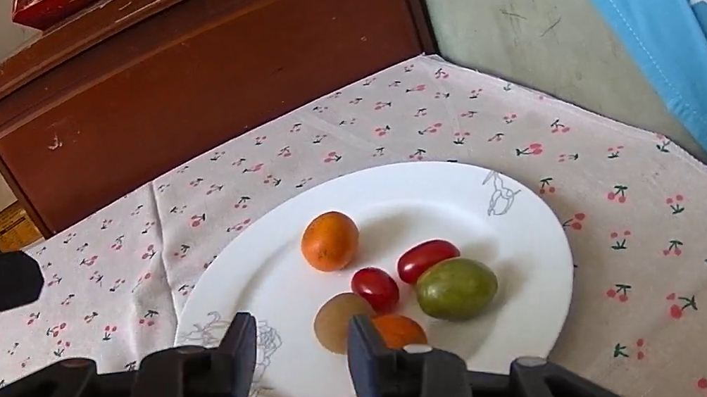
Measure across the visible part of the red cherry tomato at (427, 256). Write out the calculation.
Real span ≈ 2.9 cm
Edge pixels: (398, 274), (450, 243)
Apparent span = √((450 − 398)² + (274 − 243)²) = 61 px
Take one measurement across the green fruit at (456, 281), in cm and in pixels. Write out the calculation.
Real span ≈ 2.7 cm
Edge pixels: (456, 257), (456, 320)
Apparent span = 320 − 257 = 63 px
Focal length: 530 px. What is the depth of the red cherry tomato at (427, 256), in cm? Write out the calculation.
Distance = focal length × real span / apparent span = 530 × 2.9 / 61 = 25.2 cm
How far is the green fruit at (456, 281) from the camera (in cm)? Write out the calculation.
Distance = focal length × real span / apparent span = 530 × 2.7 / 63 = 22.7 cm
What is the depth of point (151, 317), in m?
0.309
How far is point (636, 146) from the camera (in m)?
0.250
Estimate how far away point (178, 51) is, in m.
0.451
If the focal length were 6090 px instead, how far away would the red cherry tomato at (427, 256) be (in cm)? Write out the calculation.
Distance = focal length × real span / apparent span = 6090 × 2.9 / 61 = 289.5 cm
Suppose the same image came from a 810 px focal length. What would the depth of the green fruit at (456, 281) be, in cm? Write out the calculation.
Distance = focal length × real span / apparent span = 810 × 2.7 / 63 = 34.7 cm
